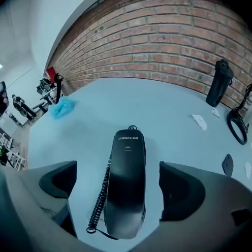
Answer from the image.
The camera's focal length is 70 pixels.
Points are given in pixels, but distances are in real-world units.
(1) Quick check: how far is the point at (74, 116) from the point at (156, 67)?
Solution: It comes to 55.0 centimeters.
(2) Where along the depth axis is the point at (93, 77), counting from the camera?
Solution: Estimated at 73.3 centimeters.
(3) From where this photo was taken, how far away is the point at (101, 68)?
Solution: That's 58.5 centimeters.
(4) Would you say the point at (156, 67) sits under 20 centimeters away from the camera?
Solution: No.
